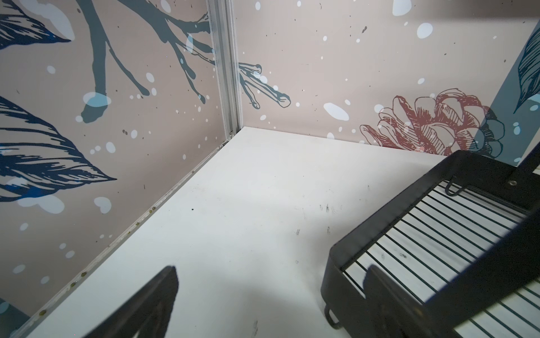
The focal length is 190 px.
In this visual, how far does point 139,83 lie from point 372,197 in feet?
1.288

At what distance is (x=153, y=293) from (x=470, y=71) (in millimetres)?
545

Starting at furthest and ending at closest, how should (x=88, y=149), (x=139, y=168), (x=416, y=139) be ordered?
1. (x=416, y=139)
2. (x=139, y=168)
3. (x=88, y=149)

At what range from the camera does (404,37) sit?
359 mm

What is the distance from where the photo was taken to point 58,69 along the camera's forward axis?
0.205 metres

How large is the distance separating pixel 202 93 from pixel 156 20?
0.145 meters

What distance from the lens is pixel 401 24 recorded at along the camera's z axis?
1.151 ft

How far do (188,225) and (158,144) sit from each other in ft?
0.540

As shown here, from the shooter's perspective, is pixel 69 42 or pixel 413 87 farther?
pixel 413 87

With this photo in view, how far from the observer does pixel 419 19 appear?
0.341m

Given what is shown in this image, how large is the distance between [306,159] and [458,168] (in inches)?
8.84

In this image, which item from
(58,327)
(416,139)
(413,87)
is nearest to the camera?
(58,327)

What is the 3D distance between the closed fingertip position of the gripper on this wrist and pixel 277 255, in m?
0.136

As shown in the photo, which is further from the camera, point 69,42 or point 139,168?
point 139,168

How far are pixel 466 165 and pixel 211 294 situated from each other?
366 mm

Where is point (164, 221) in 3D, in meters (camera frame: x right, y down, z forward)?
(-0.145, 0.072, 0.262)

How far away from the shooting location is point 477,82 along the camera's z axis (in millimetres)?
355

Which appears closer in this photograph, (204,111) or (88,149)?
(88,149)

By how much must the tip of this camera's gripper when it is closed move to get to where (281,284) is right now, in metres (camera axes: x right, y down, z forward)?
(0.014, 0.064, 0.102)

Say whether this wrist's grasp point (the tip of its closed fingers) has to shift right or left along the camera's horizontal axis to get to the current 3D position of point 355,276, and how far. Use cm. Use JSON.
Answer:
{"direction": "right", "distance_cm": 8.7}

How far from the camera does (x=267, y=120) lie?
1.717ft

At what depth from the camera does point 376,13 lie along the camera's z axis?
13.93 inches

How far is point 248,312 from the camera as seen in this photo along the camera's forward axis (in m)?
0.177

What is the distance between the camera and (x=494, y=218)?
0.779 feet

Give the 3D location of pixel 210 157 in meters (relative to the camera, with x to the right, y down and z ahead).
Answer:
(-0.149, -0.017, 0.481)

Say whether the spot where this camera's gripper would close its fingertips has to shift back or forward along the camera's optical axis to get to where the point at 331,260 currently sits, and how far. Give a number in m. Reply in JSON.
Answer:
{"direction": "forward", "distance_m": 0.050}

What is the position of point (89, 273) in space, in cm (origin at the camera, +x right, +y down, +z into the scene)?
(-24.5, 13.9, 25.9)
